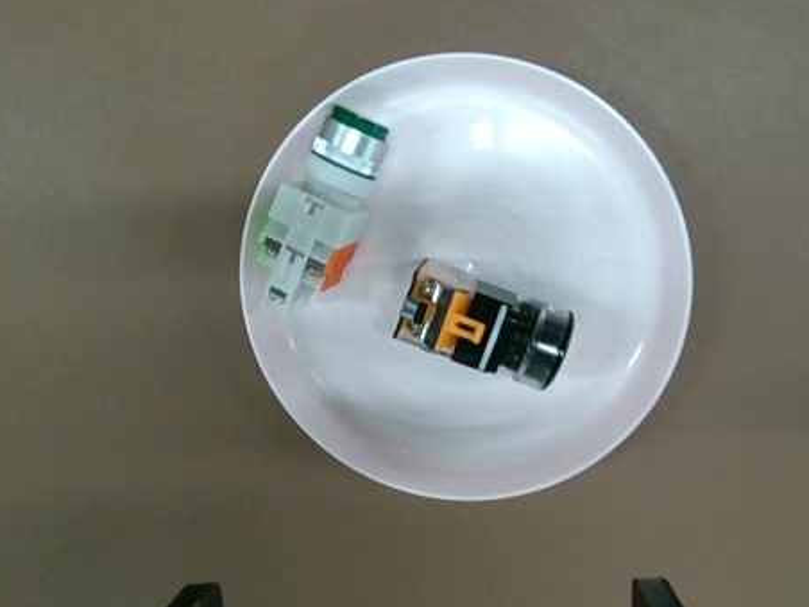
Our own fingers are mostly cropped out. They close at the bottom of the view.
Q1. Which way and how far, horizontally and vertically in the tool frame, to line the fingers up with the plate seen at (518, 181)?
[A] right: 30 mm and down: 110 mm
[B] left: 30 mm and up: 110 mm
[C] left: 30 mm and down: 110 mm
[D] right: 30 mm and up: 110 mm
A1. D

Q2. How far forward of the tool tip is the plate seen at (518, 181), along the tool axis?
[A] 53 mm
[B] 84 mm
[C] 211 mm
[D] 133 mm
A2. D

